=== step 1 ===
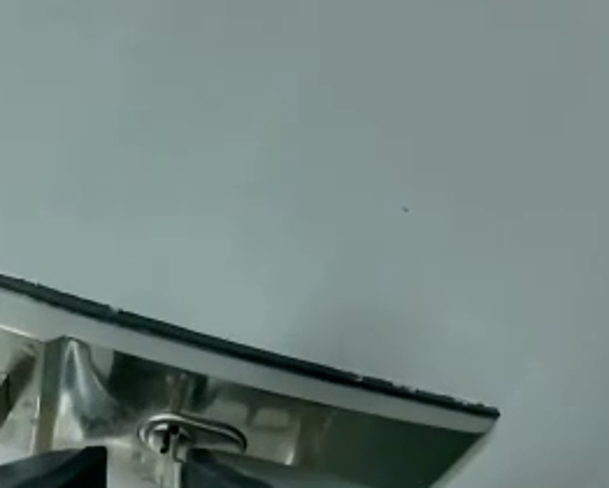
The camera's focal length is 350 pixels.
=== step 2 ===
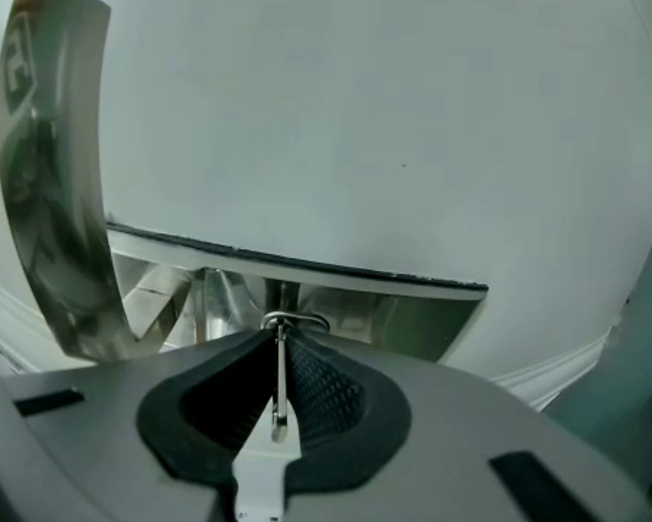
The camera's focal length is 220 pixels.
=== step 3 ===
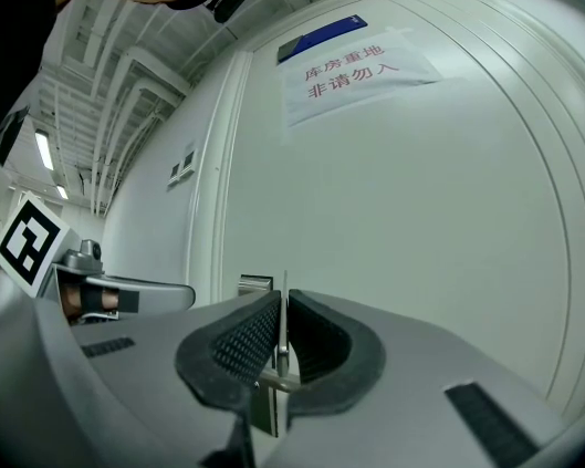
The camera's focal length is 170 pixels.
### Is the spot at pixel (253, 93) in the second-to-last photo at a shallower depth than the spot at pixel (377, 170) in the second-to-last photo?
yes

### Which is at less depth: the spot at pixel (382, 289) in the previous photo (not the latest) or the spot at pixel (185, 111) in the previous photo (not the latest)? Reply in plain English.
It looks like the spot at pixel (185, 111) in the previous photo (not the latest) is nearer.

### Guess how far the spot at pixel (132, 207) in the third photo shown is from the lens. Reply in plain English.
Close to 36.8 inches.

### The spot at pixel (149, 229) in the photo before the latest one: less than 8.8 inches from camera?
yes

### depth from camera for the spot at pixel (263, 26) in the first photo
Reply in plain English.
That's 3.2 inches.

